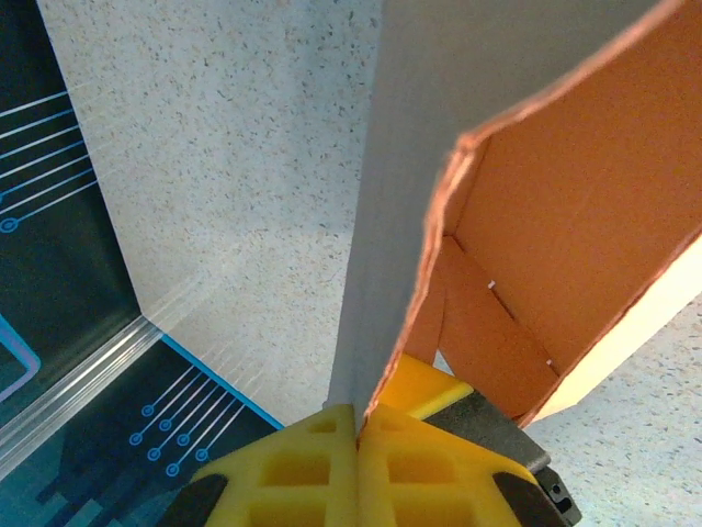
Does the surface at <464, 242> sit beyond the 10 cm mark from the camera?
yes
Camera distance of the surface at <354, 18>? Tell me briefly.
The camera sees the surface at <354, 18> at a depth of 18.9 cm.
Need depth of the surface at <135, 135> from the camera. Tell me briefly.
The surface at <135, 135> lies at roughly 35.3 cm from the camera.
